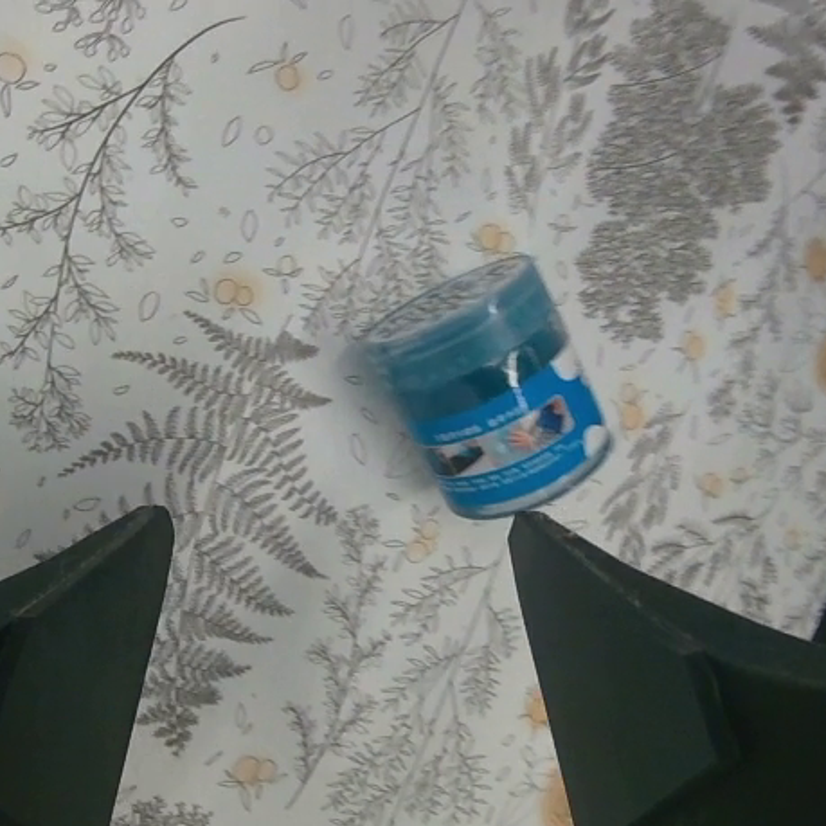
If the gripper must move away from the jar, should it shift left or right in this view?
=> Left
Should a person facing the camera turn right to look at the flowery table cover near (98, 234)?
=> Yes
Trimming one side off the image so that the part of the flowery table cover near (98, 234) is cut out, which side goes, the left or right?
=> Left
